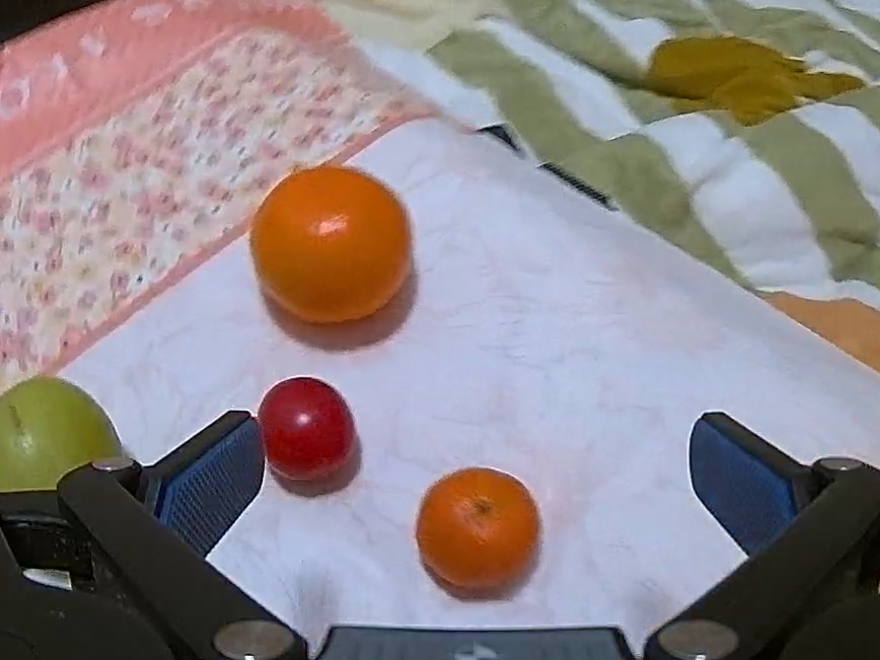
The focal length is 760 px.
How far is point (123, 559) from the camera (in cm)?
6.8
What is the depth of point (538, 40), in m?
0.69
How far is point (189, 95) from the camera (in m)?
0.34
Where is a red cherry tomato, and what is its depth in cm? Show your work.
Position in the image: (307, 426)
Opposite edges: (296, 377), (318, 480)
Span in the image = √((318 − 296)² + (480 − 377)²) = 105 px
Actual span ≈ 3.2 cm
Distance from the camera = focal length × actual span / span in the image = 760 × 3.2 / 105 = 23.2 cm
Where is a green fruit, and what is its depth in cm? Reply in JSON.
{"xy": [43, 431], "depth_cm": 18.3}
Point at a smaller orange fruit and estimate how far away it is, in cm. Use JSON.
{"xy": [475, 517], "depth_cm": 19.9}
